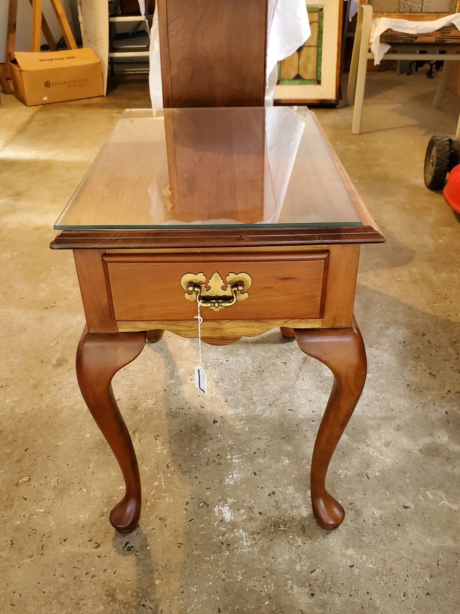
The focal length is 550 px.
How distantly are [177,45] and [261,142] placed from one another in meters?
0.43

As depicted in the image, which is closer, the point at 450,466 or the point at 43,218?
the point at 450,466

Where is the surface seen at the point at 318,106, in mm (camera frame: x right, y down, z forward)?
(593, -1343, 3642)

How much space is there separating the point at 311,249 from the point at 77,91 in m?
3.56

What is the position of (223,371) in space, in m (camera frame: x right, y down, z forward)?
(-0.02, 0.18, 1.50)

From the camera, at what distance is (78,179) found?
2.66 meters

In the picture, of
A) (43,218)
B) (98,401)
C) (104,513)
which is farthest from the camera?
(43,218)

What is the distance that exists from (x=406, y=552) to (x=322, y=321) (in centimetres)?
52

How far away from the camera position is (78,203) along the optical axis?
814mm

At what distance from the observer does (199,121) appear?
1169 millimetres

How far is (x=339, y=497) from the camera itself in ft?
3.79

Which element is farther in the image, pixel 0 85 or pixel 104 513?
pixel 0 85

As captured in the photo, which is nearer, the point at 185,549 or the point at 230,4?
the point at 185,549

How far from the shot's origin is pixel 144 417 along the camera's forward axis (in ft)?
4.44

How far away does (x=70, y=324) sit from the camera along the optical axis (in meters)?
1.69

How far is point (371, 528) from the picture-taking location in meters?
1.09

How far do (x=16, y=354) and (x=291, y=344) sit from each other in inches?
31.3

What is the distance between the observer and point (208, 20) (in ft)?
4.20

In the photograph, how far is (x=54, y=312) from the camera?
174 cm

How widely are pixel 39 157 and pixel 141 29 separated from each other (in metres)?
2.77

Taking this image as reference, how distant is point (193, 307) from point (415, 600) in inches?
25.6

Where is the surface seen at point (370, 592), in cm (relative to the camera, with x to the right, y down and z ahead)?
(25, 50, 98)

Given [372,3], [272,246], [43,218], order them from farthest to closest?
1. [372,3]
2. [43,218]
3. [272,246]
